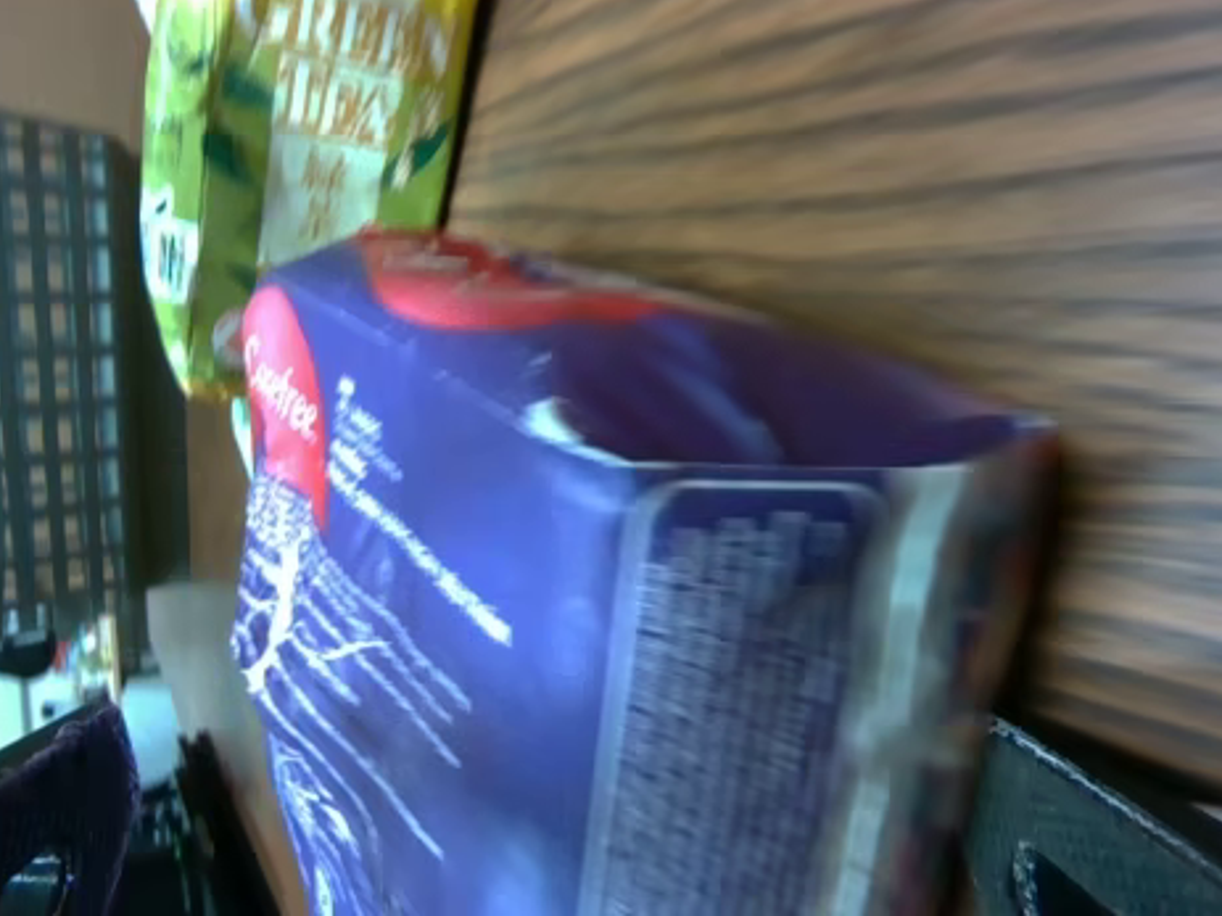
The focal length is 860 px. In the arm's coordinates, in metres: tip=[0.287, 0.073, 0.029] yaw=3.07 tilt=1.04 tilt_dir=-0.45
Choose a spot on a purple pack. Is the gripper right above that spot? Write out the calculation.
Purple pack: pixel (637, 563)
Where the gripper would land: (542, 751)
Gap right in the picture ≈ 0.025 m
Gap up in the picture ≈ 0.028 m
Picture right, in the arm's axes = (cos(yaw), sin(yaw)) = (cos(3.07), sin(3.07)) = (-0.997, 0.072)
Picture up, in the arm's axes = (-sin(yaw), cos(yaw)) = (-0.072, -0.997)
Move = gap right × picture right + gap up × picture up = 0.025 × (-0.997, 0.072) + 0.028 × (-0.072, -0.997) = (-0.027, -0.026) m
Target = tip + move = (0.287, 0.073) + (-0.027, -0.026) = (0.260, 0.047) m
Length of the move = √((-0.027)² + (-0.026)²) = 0.037 m
Lined up (within 0.02 m)? 0.037 ≥ 0.02, so no
